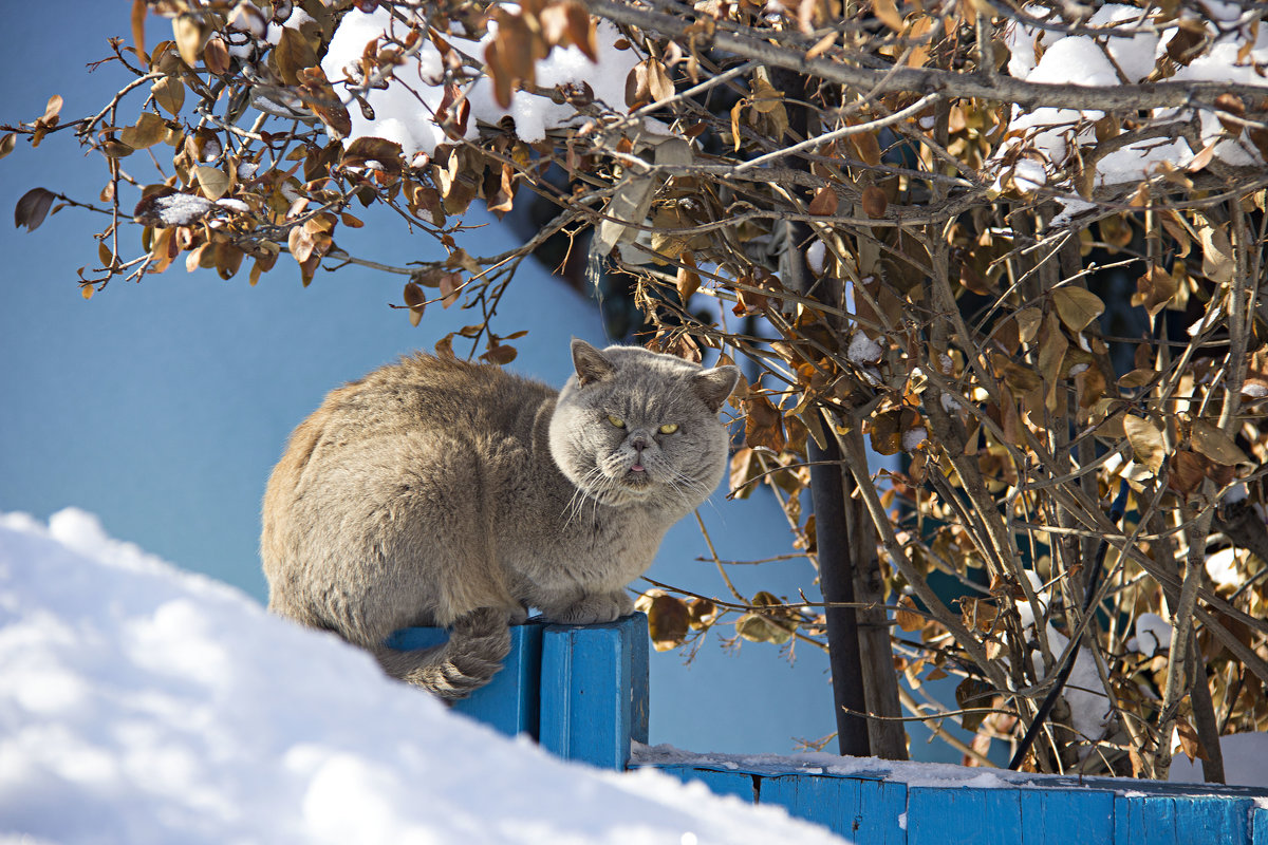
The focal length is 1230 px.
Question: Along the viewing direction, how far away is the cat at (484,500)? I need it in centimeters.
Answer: 97.6

